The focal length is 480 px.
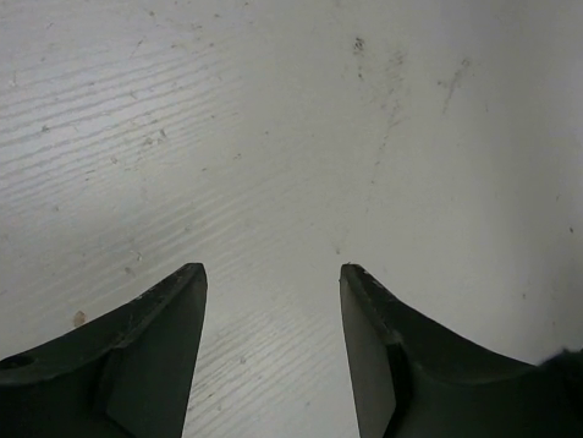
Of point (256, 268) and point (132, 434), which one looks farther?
point (256, 268)

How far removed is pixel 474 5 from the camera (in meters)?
0.337

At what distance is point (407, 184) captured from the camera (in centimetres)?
27.6

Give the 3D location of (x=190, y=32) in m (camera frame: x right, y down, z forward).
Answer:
(-0.044, -0.081, 0.207)

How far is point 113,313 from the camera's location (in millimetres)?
102

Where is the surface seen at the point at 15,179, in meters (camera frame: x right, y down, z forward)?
(-0.096, -0.014, 0.163)

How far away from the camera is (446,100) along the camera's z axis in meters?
0.306

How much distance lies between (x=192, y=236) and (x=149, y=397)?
0.107 meters

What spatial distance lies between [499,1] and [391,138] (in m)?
0.174

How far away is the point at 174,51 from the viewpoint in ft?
0.663

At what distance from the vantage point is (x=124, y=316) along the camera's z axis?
0.100 m

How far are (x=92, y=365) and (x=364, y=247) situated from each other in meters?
0.192

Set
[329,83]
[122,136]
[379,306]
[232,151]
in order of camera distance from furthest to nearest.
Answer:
1. [329,83]
2. [232,151]
3. [122,136]
4. [379,306]

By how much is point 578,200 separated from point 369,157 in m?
0.235

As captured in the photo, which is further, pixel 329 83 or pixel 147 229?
pixel 329 83

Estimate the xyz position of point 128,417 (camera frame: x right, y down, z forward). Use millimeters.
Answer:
(-29, 35, 83)

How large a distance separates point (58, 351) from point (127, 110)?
12.8 cm

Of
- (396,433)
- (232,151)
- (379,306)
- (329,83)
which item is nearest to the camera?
(396,433)

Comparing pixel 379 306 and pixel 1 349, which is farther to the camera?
pixel 1 349

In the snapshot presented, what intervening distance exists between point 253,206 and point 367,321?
12.0cm

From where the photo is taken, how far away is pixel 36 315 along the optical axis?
16.2 centimetres

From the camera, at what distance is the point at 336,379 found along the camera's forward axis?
0.232 metres

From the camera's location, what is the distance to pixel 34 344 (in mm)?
161
